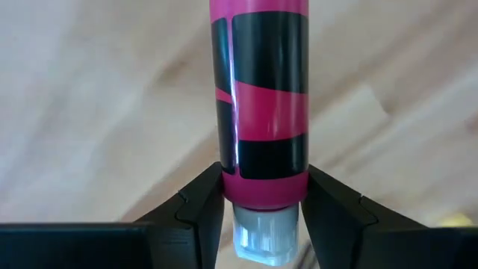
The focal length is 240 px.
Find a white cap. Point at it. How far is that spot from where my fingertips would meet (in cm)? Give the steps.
Where the fingertips would meet: at (262, 178), depth ≈ 11.0 cm
White cap: at (264, 228), depth ≈ 8.4 cm
Forward = object depth - fingertip depth = 8.4 - 11.0 = -2.6 cm
Right of the fingertips ≈ -0.2 cm
Down from the fingertips ≈ 1.3 cm
Total distance = √(forward² + right² + down²) = √((-2.6)² + (-0.2)² + 1.3²) = 2.9 cm
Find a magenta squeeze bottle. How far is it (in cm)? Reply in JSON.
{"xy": [259, 27], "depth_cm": 7.1}
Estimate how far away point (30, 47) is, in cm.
11.3
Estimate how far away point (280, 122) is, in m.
0.08
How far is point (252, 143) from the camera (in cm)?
7.8
